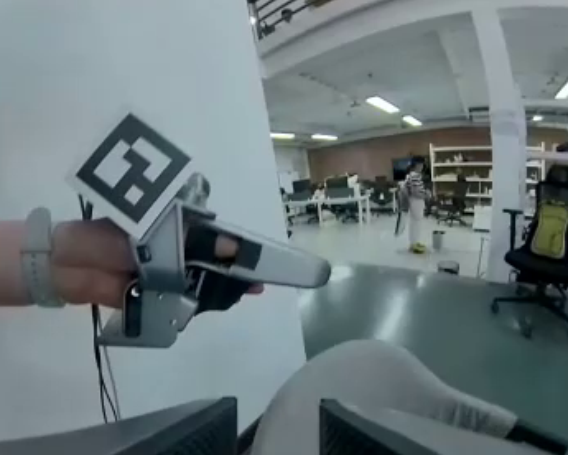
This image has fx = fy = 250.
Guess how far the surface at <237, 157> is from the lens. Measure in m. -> Depth: 0.820 metres.
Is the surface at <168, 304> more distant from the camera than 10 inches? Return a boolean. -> false
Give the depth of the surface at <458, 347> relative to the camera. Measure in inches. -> That's 46.1 inches.
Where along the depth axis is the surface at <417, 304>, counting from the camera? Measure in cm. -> About 171.2 centimetres from the camera.
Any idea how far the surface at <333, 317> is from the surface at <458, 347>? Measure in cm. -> Just about 87.2 centimetres.
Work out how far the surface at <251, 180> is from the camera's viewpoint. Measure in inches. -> I'd estimate 34.1 inches.
